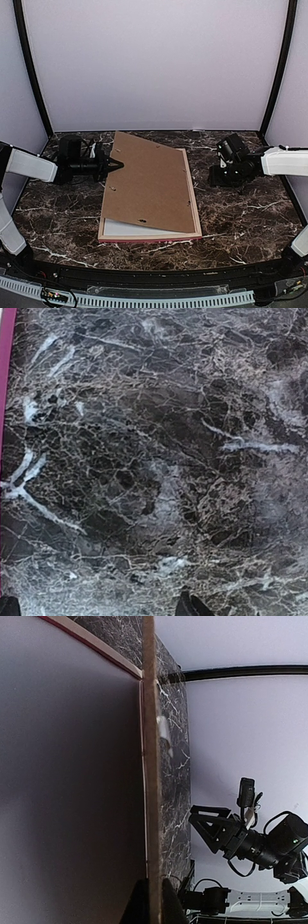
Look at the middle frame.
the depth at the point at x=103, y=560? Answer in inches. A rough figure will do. 6 in
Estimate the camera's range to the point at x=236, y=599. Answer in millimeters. 160 mm
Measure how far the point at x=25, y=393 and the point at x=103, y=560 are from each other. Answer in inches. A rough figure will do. 4 in
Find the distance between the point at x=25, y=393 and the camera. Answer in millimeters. 169 mm
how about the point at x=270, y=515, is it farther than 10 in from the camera no
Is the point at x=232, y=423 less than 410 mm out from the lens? yes
